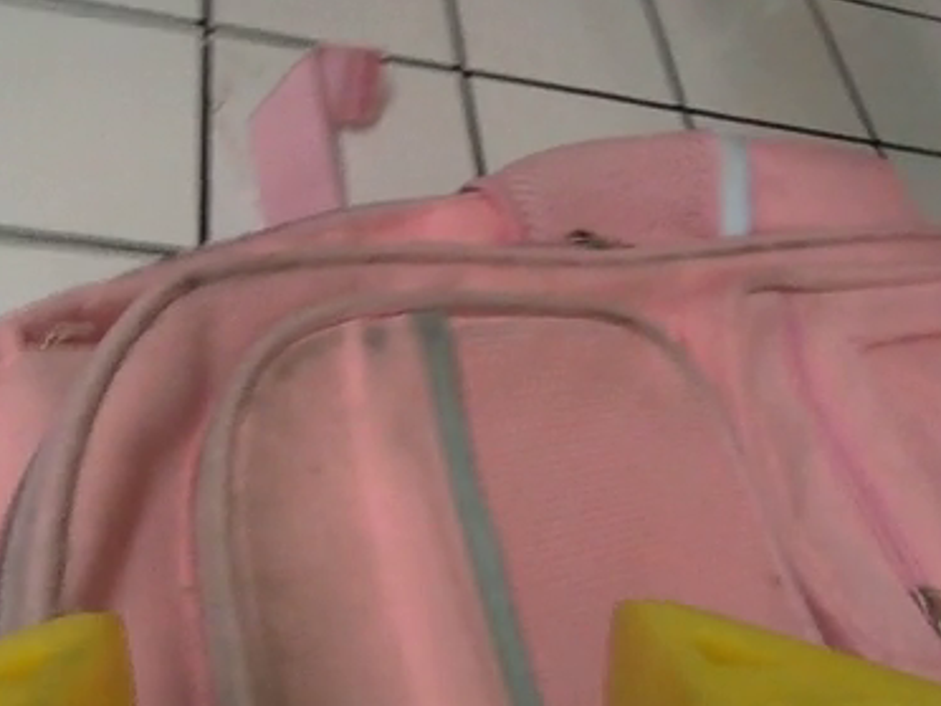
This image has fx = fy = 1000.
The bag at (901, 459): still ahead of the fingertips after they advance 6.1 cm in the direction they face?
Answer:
yes
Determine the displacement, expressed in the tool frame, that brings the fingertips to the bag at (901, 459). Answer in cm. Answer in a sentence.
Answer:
In the tool frame, the offset from the fingertips to the bag at (901, 459) is 14.5 cm right, 8.4 cm down and 14.7 cm forward.
